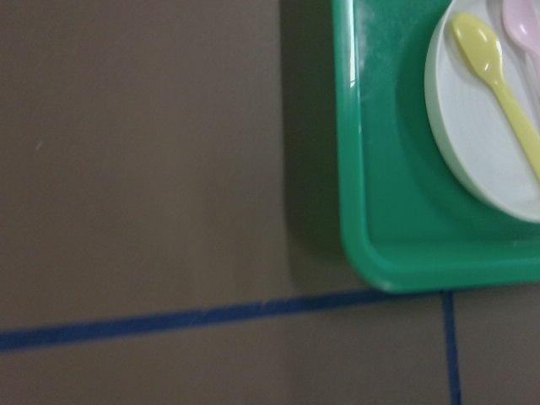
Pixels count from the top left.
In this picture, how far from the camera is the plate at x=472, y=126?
Depth: 26.6 centimeters.
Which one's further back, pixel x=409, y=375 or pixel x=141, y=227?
Pixel x=409, y=375 is further.
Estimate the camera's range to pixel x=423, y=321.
Its depth is about 26.9 centimeters.
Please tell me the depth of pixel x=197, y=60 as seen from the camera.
It's about 22.6 centimeters away.
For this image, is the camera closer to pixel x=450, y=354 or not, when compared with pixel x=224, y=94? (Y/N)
N
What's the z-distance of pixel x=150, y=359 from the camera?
Roughly 21.6 centimeters.
